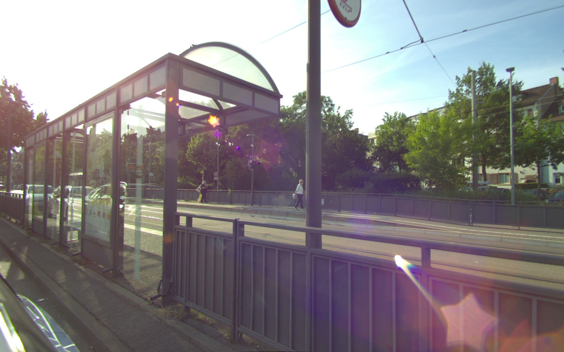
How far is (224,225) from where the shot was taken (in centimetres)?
1143

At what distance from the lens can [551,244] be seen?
24.9 feet

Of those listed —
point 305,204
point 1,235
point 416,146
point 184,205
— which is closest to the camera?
point 1,235

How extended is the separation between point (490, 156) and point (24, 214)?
1589 inches

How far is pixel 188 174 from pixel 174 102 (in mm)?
36064

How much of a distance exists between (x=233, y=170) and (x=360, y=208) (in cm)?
1943

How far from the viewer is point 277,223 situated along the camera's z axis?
12.1 metres

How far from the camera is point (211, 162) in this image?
21745 millimetres

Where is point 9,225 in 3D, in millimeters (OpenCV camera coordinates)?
(-8387, 1548, 9172)

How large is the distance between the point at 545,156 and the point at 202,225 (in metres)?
21.9

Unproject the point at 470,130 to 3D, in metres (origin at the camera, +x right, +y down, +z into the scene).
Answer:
(15.91, -3.55, 24.15)

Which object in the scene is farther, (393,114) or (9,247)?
(393,114)

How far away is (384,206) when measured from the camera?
13.4m

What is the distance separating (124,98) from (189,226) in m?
8.07

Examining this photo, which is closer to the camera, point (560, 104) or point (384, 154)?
point (384, 154)

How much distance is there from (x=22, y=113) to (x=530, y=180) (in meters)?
53.6

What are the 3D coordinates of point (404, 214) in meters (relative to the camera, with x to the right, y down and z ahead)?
(5.54, 1.68, 12.80)

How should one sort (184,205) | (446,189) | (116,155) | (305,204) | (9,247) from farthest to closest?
(446,189) → (184,205) → (305,204) → (9,247) → (116,155)

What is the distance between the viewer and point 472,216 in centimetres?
1122

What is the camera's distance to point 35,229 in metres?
7.13

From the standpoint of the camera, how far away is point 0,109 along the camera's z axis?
525 inches

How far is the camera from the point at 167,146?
304cm

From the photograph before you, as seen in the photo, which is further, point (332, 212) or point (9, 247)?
point (332, 212)
